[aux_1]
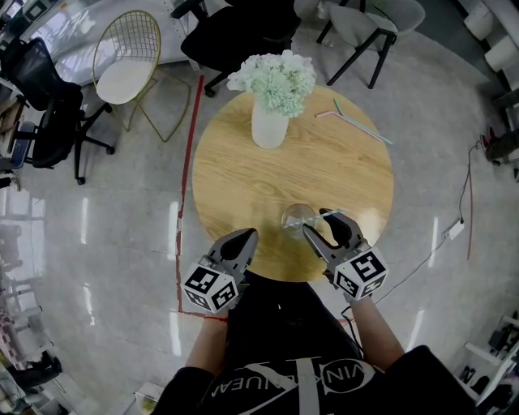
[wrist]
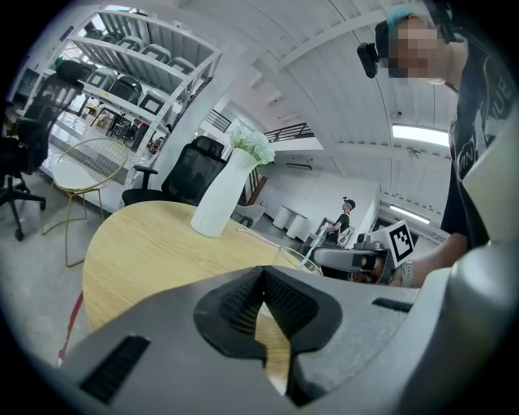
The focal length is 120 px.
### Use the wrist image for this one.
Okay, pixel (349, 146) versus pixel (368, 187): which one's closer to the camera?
Pixel (349, 146)

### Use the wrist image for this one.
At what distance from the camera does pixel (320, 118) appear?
196 centimetres

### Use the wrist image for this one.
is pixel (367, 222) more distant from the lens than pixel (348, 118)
Yes

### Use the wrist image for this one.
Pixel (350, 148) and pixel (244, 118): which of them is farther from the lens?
Pixel (244, 118)

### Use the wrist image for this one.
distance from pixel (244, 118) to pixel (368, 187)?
720 centimetres

